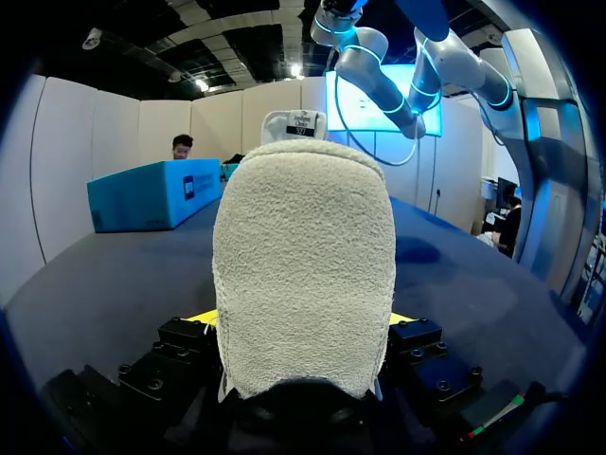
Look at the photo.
Input: the depth at point [204, 84]?
Options: 3.7 m | 12.0 m | 6.7 m | 2.1 m
Output: 3.7 m
Input: I'm wondering how far point [155, 156] is from point [204, 84].
Options: 6.9 m | 3.5 m | 1.8 m | 13.4 m
Output: 3.5 m
Input: Measured from the camera, is point [323, 100] farther than point [457, 279]?
Options: Yes | No
Output: Yes
Input: Along the viewing direction, how far away is point [131, 276]?
Options: 0.2 m | 0.3 m | 0.4 m
Output: 0.2 m
Input: Find the depth of point [153, 138].
Options: 3.5 m | 7.1 m | 14.2 m | 1.8 m
Output: 1.8 m
Input: For this image, determine the depth of point [250, 113].
Options: 0.4 m | 1.0 m | 2.1 m | 0.2 m
Output: 2.1 m
Input: In this picture, how far from the camera is point [155, 156]?
Options: 1.8 m | 3.6 m
Output: 1.8 m
Input: How far is point [323, 100] from point [250, 113]?
Options: 1.6 m | 3.0 m | 0.9 m
Output: 0.9 m
